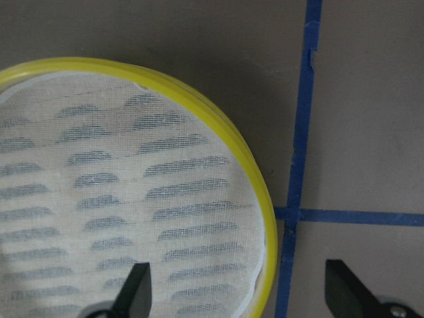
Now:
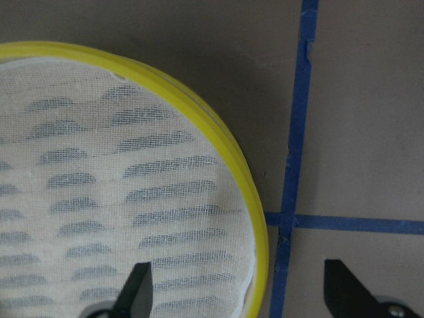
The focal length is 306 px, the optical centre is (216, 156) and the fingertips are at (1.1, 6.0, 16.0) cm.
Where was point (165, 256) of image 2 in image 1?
[182, 248]
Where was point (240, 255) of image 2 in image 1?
[251, 246]
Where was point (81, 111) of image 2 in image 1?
[106, 117]
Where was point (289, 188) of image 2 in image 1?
[294, 184]
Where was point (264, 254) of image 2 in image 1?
[274, 244]
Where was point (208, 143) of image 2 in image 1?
[222, 145]
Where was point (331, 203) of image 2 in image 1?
[333, 197]
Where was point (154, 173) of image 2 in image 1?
[172, 173]
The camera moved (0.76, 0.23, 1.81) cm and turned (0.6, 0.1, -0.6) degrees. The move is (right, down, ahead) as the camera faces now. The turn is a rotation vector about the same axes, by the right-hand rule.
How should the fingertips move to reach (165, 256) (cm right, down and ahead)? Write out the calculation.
Match in image 1: (182, 248)
Lens distortion: small
Corrected for the turn = (182, 248) rotated by (-0.6, -0.1, 0.6) degrees = (180, 251)
Shift in x = 180 - 165 = 15 px
Pixels from centre = 180 - 216 = -36 px
Depth = (focal length · move right - pixels from centre · move ahead) / shift = (306 · 0.76 - (-36) · 1.81) / 15 = (232.56 - (-65.16)) / 15 = 297.72 / 15 = 19.8 cm
Right of the camera = (x - centre x) · depth / focal length = (165 - 216) · 19.8 / 306 = -3.3 cm
Down from the camera = (y - centre y) · depth / focal length = (256 - 156) · 19.8 / 306 = 6.5 cm
Offset = (right, down, depth) - fingertips = (-3.3, 6.5, 19.8) - (1.1, 6.0, 16.0) = (-4.4, 0.5, 3.8) cm
If I closed now, would that point be between the fingertips? no
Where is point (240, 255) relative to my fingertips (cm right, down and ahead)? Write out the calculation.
Match in image 1: (251, 246)
Lens distortion: small, but the shift is too small to rely on once the turn is undone
Estimated depth ≈ 18.9 cm
Right of the camera = (x - centre x) · depth / focal length = (240 - 216) · 18.9 / 306 = 1.5 cm
Down from the camera = (y - centre y) · depth / focal length = (255 - 156) · 18.9 / 306 = 6.1 cm
Offset = (right, down, depth) - fingertips = (1.5, 6.1, 18.9) - (1.1, 6.0, 16.0) = (0.4, 0.1, 2.9) cm
If I closed now, would that point be between the fingertips? no
